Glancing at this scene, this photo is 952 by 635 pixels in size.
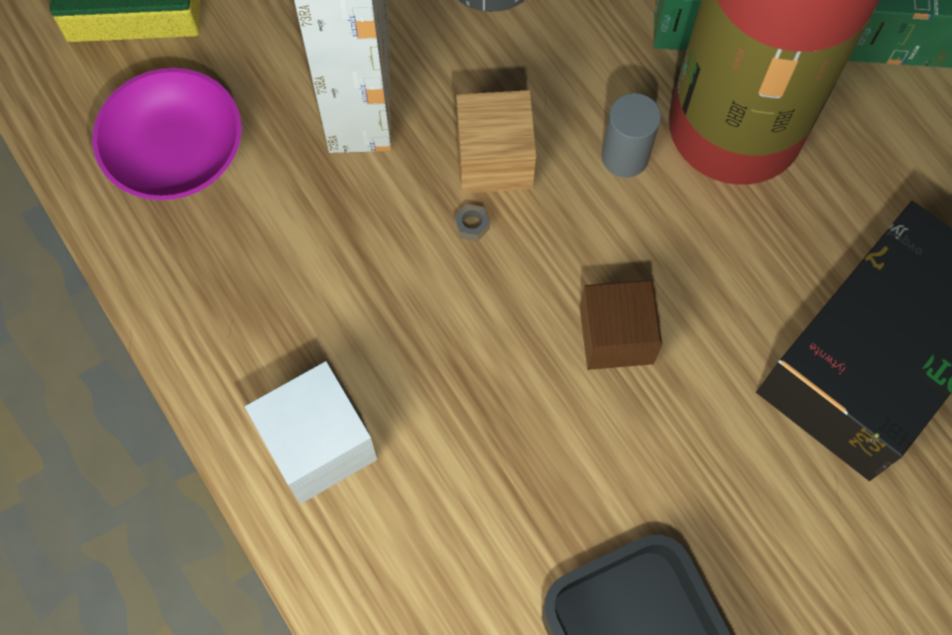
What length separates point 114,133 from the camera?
793mm

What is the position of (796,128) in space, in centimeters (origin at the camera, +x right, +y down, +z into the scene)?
(18.7, -11.0, 73.5)

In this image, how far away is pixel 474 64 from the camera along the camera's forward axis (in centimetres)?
82.4

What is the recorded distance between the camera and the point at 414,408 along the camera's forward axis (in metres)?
0.74

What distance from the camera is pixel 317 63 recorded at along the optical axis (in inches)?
27.60

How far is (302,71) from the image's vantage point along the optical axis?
2.698 feet

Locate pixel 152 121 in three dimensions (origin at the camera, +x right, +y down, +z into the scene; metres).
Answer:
(-0.207, -0.125, 0.805)

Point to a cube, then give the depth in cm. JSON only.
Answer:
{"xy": [620, 324], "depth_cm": 72.0}

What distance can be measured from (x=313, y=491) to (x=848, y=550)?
1.002 ft

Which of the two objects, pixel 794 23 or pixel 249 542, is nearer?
pixel 794 23

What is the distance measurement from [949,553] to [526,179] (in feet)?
1.08

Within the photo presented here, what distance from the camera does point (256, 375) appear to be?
751 millimetres

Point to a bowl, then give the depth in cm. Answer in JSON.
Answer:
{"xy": [167, 134], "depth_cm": 80.2}

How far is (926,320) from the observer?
70.0cm

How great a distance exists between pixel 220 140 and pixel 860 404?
1.372 feet

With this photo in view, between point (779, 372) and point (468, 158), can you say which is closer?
point (779, 372)

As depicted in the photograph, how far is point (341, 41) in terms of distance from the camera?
68.1cm

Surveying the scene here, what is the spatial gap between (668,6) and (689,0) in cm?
1.4

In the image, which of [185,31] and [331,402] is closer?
[331,402]
